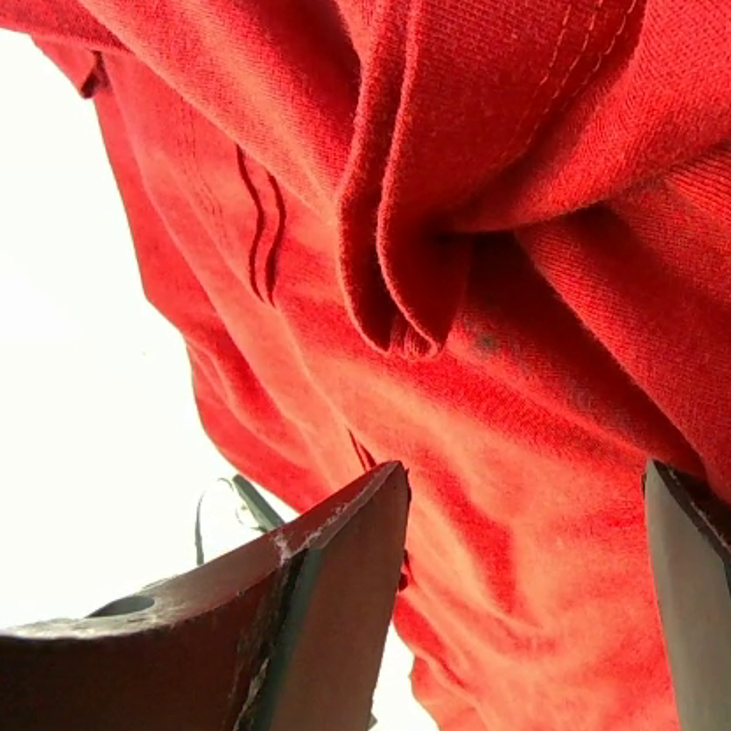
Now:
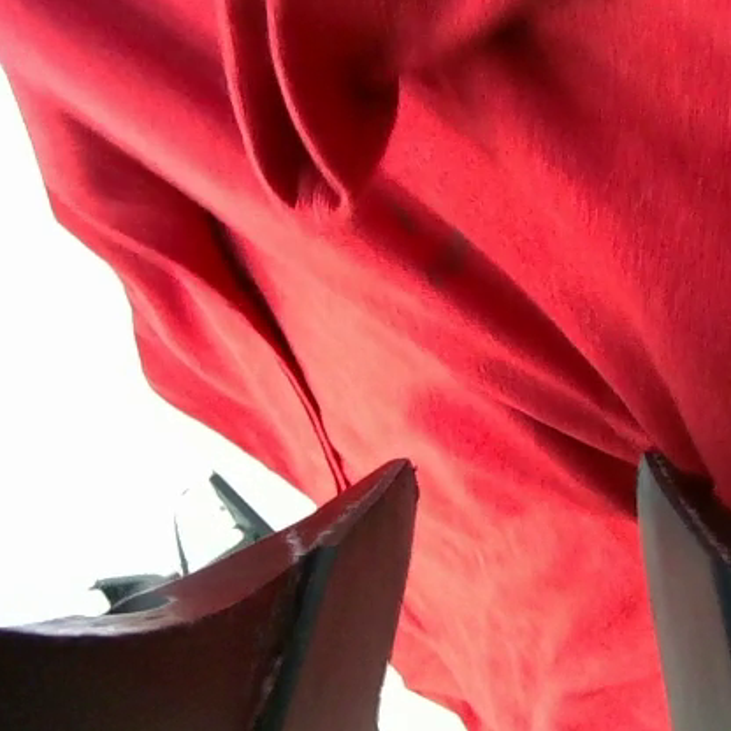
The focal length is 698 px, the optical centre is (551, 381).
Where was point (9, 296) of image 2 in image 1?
[41, 283]
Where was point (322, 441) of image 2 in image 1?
hidden
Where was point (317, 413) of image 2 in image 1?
hidden
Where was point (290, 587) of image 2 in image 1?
on the gripper
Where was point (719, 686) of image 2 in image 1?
on the gripper
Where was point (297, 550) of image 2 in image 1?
on the gripper
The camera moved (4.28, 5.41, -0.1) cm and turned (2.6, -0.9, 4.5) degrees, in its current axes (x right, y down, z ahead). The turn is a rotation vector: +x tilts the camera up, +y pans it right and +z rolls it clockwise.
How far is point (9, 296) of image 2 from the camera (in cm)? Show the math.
Same point in image 1: (41, 283)
Lens distortion: too large to triangulate
Depth by eye ~ 62.2 cm
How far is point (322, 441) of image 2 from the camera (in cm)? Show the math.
Same point in image 1: hidden, so can't triangulate
Depth by eye ~ 29.9 cm
